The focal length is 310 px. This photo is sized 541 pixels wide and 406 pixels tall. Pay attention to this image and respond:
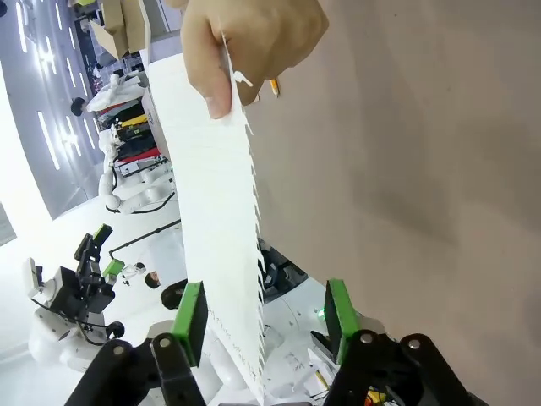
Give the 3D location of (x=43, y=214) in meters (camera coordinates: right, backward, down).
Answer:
(-2.508, -2.739, 0.038)

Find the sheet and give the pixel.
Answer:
(215, 211)

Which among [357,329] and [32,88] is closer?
[357,329]

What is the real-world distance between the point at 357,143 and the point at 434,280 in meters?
0.156

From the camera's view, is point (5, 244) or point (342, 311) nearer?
point (342, 311)

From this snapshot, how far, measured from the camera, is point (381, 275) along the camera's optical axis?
0.348 m

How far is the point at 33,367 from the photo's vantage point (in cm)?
190.4

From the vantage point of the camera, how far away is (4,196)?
8.077 feet

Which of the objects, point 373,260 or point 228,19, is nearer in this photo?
point 228,19

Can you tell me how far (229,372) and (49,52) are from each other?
4.856m

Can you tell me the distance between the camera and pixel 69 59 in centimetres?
341.3

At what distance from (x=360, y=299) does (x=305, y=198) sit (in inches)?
6.68

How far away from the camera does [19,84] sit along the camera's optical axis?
266.5 centimetres

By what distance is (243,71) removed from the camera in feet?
0.552

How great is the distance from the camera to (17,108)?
102.18 inches

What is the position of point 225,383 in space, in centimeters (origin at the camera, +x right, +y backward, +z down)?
(-11.0, -65.8, 41.8)

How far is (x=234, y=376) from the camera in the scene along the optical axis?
0.647 meters

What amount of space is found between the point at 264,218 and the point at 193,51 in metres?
0.526
